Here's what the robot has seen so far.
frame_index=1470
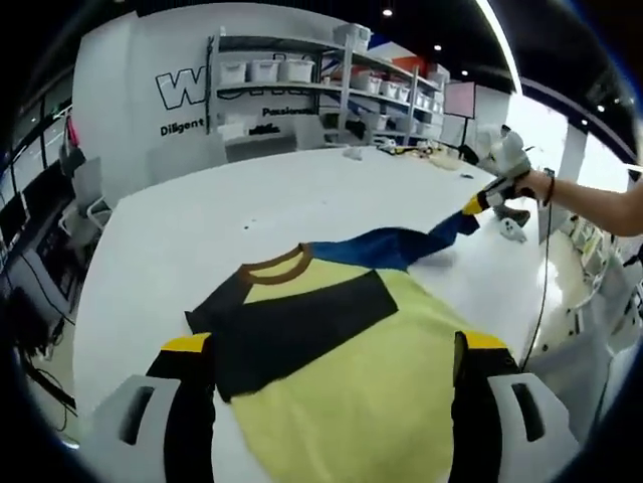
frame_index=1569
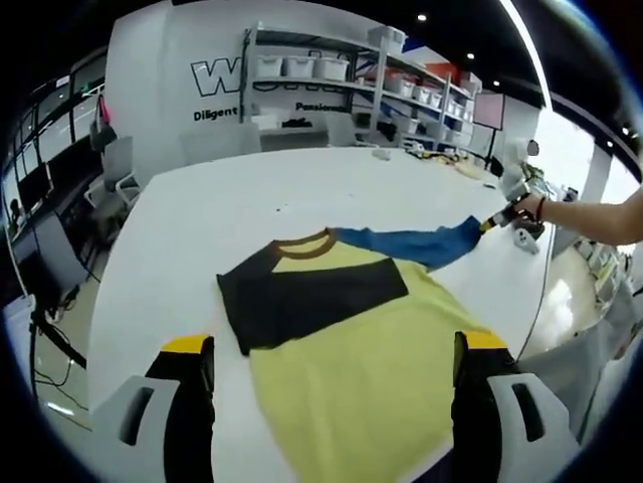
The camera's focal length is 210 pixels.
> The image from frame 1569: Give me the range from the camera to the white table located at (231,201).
The camera is 54.5 centimetres from the white table located at (231,201).
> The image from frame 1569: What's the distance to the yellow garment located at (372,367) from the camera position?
It's roughly 23.7 centimetres from the lens.
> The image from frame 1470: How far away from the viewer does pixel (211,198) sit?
It's roughly 58.2 centimetres from the lens.
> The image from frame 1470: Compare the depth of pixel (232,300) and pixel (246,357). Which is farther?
Pixel (232,300) sits farther back.
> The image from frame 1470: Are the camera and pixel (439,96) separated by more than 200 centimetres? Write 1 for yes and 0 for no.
1
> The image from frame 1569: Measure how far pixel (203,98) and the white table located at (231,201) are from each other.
It's about 223.2 centimetres.
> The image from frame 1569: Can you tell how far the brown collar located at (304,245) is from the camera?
Roughly 42.0 centimetres from the viewpoint.
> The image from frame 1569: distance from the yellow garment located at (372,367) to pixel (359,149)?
Around 115.7 centimetres, point to point.
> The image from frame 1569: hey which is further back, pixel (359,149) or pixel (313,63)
Pixel (313,63) is more distant.
